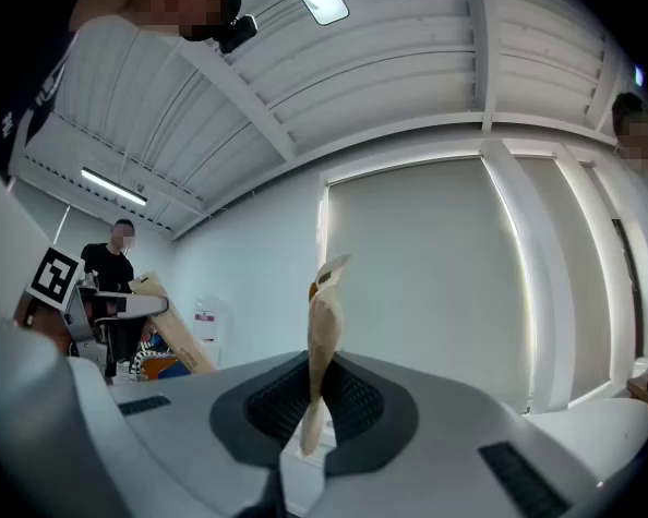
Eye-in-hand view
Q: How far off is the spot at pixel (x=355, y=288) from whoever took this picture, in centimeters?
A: The spot at pixel (x=355, y=288) sits about 121.9 cm away.
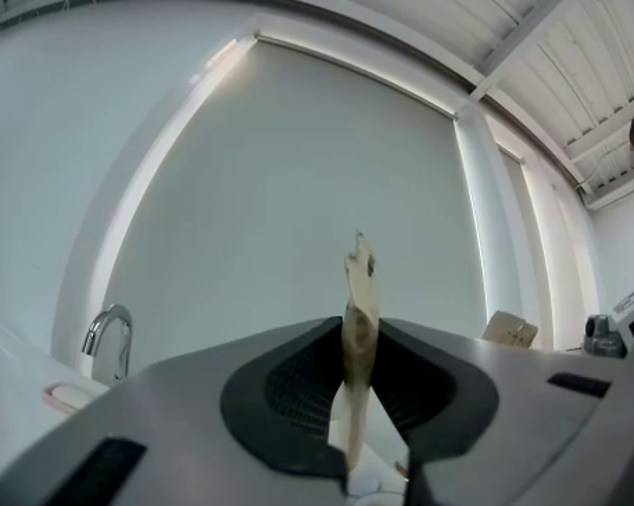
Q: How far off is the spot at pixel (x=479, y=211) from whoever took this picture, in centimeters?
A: The spot at pixel (x=479, y=211) sits about 97.2 cm away.
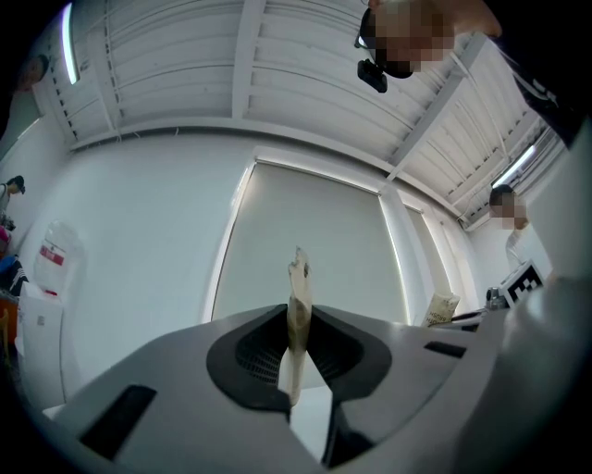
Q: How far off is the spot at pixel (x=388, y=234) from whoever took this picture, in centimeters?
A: The spot at pixel (x=388, y=234) sits about 132.8 cm away.
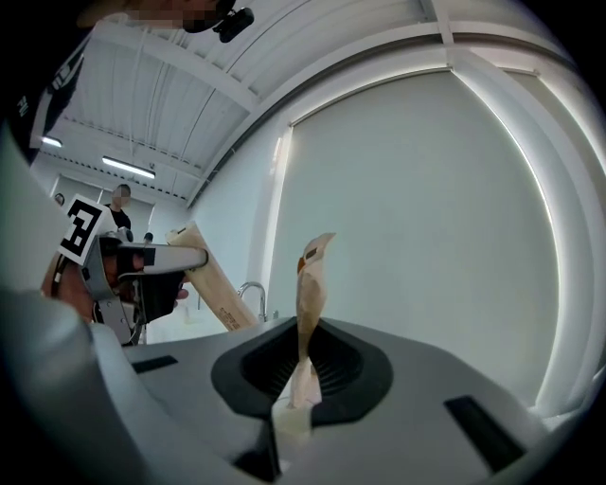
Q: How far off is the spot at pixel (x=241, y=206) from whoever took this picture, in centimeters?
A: The spot at pixel (x=241, y=206) sits about 115.2 cm away.
